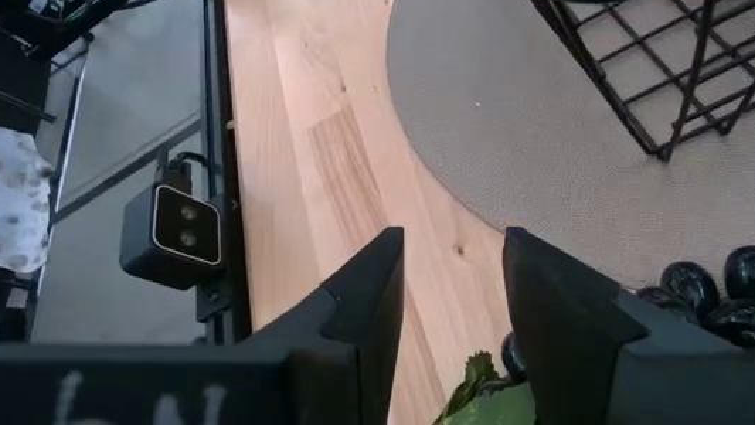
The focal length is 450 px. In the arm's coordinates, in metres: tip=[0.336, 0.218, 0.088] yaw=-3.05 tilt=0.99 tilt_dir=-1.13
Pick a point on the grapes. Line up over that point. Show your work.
Grapes: at (733, 286)
Going straight down, the gripper lands at: (549, 323)
Gap right in the picture ≈ 0.061 m
Gap up in the picture ≈ -0.003 m
Picture right, in the arm's axes = (cos(yaw), sin(yaw)) = (cos(-3.05), sin(-3.05)) = (-0.996, -0.091)
Picture up, in the arm's axes = (-sin(yaw), cos(yaw)) = (0.091, -0.996)
Move = gap right · picture right + gap up · picture up = 0.061 · (-0.996, -0.091) + (-0.003) · (0.091, -0.996) = (-0.061, -0.003) m
Goal = tip + move = (0.336, 0.218) + (-0.061, -0.003) = (0.275, 0.215) m
Length of the move = √((-0.061)² + (-0.003)²) = 0.061 m
Lined up before moving (within 0.02 m)? 0.061 ≥ 0.02, so no
